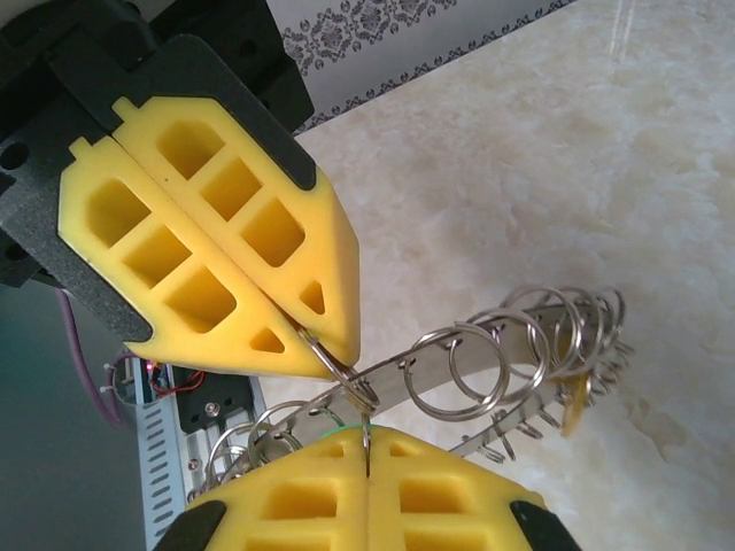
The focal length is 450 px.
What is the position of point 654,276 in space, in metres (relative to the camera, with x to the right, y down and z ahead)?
(0.251, -0.004, 0.392)

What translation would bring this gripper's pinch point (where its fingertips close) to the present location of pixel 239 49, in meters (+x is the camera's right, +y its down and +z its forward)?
(-0.037, -0.100, 0.033)

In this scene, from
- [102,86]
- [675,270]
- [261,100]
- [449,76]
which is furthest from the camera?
[449,76]

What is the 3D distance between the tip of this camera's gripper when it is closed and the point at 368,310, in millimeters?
353

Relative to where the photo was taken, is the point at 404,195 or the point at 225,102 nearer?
the point at 225,102

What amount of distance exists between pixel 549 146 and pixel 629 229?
137 mm

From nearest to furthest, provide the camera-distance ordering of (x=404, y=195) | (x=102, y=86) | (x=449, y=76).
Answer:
(x=102, y=86), (x=404, y=195), (x=449, y=76)

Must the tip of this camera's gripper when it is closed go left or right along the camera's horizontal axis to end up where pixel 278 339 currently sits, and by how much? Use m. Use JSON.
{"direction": "left", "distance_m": 0.019}

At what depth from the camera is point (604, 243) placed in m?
0.421

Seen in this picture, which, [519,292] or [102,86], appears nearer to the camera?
[102,86]

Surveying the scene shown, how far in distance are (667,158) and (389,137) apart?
0.309 m

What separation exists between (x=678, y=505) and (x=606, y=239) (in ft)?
0.744

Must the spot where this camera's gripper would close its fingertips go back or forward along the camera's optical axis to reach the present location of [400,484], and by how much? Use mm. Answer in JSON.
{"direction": "back", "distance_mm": 24}

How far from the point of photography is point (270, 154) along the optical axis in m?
0.090

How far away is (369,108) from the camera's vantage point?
2.038ft

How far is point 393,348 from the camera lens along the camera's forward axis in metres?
0.417

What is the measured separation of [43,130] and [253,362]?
0.064 meters

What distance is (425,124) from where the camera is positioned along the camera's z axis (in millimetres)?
575

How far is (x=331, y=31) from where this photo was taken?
0.613 meters

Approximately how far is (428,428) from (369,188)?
11.34 inches

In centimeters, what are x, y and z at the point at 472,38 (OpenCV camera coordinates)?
(16.4, -37.9, 70.1)

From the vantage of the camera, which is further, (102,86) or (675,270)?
(675,270)

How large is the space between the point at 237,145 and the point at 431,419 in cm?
32.7

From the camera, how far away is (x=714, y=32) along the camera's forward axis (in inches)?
21.08

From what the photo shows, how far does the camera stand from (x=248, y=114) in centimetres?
9.0

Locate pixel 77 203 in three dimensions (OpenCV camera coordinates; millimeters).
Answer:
(-56, -15, 86)

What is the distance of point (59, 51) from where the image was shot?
0.293ft
